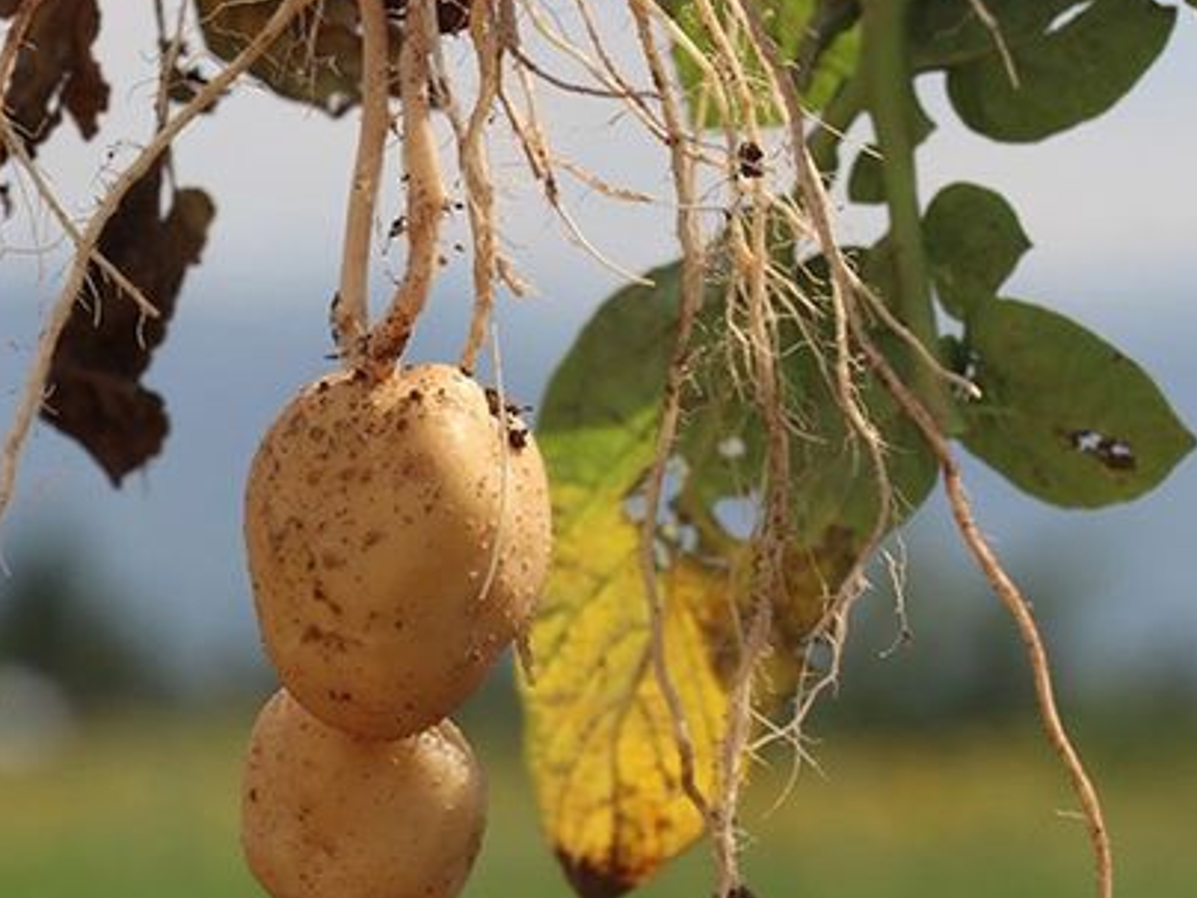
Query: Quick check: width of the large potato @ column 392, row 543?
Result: 4 centimetres
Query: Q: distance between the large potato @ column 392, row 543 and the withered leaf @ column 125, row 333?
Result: 16 centimetres
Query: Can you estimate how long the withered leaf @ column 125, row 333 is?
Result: 5 centimetres
